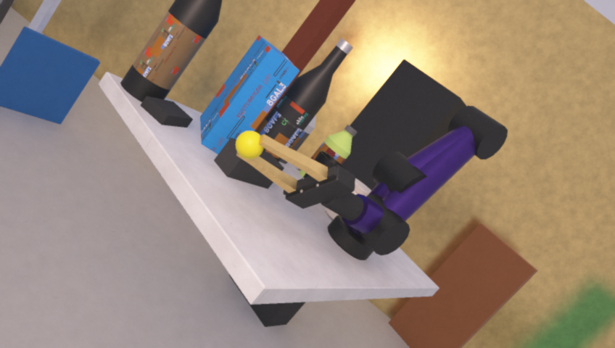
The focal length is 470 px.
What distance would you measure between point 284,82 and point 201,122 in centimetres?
20.9

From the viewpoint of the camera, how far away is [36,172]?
2.082 metres

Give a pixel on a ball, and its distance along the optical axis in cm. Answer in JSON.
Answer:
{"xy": [249, 145], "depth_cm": 63.6}

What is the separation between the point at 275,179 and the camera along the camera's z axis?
2.347 feet

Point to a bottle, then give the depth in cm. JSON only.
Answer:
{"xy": [302, 100], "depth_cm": 89.7}

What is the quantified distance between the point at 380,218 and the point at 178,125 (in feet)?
1.268

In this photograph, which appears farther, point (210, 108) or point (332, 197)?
point (210, 108)

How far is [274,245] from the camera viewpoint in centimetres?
67.1

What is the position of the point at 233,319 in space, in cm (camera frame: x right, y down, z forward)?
(-34.3, 67.1, 215.5)

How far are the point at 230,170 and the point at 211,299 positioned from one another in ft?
5.074

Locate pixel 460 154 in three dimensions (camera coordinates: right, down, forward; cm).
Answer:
(28.4, -3.6, 86.6)

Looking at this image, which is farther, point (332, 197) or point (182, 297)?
point (182, 297)

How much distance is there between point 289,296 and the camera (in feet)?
1.997

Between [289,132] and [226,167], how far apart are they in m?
0.182

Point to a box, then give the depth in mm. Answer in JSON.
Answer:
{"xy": [166, 112], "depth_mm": 775}

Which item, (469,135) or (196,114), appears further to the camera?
(196,114)

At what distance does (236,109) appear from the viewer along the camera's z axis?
81.7 centimetres

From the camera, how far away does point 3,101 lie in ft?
7.642

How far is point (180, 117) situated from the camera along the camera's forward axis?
31.73 inches

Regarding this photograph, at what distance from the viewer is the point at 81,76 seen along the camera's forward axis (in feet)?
8.177
